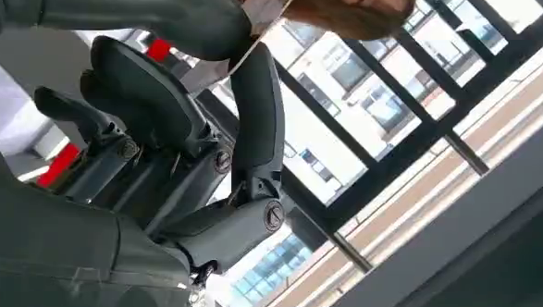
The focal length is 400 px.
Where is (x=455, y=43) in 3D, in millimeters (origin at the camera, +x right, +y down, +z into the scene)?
(1454, -874, 3222)

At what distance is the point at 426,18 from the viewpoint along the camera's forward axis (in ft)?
10.61

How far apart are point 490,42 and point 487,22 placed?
153mm

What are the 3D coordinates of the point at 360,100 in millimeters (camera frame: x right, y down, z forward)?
(751, -458, 3458)

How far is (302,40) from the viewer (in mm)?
3452

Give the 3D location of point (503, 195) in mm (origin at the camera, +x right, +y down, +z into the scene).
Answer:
(1776, 319, 3206)

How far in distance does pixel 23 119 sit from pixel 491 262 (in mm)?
3652

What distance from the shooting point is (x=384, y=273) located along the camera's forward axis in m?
3.38

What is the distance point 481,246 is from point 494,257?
0.11 metres

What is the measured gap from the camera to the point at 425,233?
10.862 feet

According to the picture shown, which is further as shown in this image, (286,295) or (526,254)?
(286,295)

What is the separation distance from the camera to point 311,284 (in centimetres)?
414.4

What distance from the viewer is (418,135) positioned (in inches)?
134.01

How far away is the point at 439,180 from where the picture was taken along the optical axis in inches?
159.10

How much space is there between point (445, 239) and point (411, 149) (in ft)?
2.47

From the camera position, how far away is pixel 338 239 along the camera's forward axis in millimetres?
3645

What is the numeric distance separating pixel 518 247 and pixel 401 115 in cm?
128.6

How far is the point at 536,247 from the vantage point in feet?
10.00

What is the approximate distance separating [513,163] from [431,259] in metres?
0.97

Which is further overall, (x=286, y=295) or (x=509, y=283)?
(x=286, y=295)
